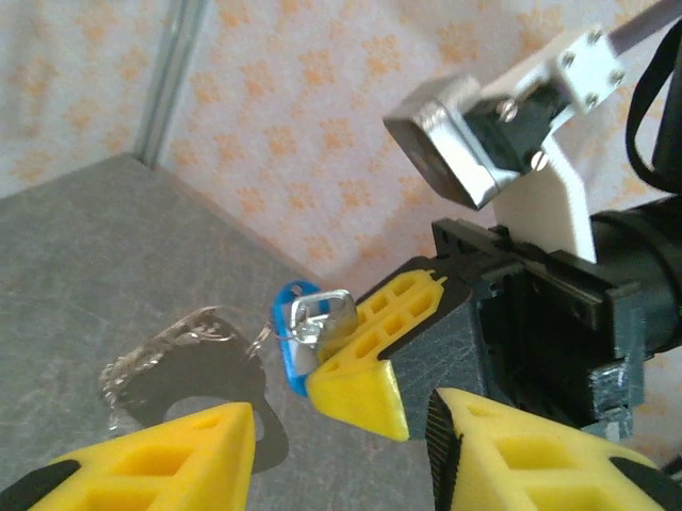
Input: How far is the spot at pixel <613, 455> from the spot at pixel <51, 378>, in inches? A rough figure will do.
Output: About 19 in.
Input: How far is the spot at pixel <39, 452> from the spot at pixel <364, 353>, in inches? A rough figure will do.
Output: About 15 in.
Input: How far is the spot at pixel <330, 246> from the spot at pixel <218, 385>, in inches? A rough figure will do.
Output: About 12 in.
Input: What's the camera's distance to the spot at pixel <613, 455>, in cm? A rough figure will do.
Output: Somewhere near 6 cm.
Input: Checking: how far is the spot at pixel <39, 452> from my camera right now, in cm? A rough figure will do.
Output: Somewhere near 37 cm.
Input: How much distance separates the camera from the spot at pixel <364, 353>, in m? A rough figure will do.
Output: The depth is 0.16 m.
